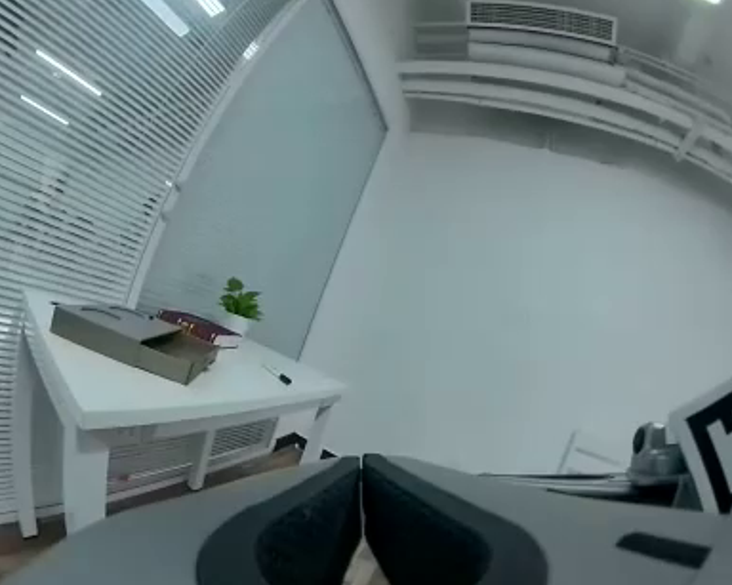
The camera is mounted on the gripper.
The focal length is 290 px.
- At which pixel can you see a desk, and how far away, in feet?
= x=166, y=387, 1.2 ft
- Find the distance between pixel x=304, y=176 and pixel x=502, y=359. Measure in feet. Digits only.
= 4.9
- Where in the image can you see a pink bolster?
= no pink bolster visible
